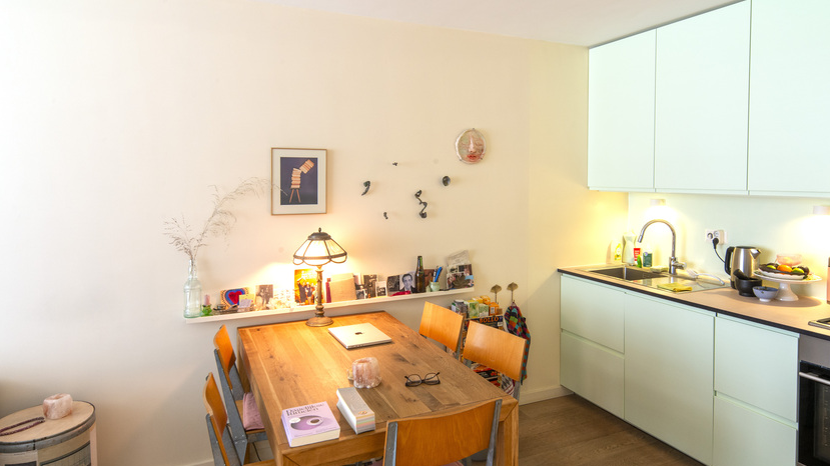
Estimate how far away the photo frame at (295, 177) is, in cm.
285.5
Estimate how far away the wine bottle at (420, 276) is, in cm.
316.5
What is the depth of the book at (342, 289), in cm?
290.4
